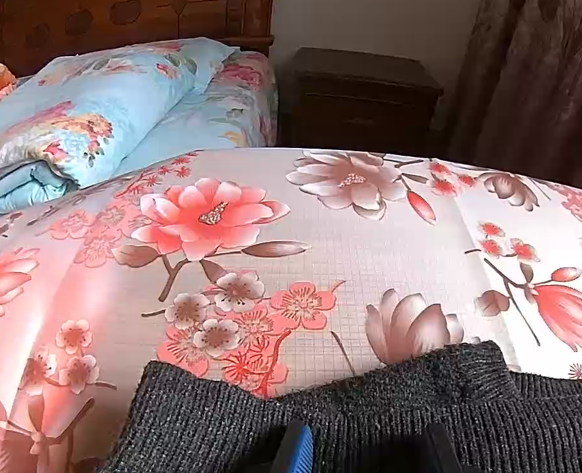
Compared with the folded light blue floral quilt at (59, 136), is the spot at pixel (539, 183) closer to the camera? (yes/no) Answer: yes
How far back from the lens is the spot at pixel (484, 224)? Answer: 228 mm
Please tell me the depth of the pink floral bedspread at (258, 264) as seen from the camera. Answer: 194 mm
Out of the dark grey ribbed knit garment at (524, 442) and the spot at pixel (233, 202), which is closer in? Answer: the dark grey ribbed knit garment at (524, 442)
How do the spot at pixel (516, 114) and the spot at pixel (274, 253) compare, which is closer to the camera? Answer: the spot at pixel (274, 253)
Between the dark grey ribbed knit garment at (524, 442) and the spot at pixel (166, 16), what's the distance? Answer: 1559 mm
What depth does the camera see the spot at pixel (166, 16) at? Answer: 1250 mm
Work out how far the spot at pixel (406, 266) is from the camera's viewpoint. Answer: 195 mm
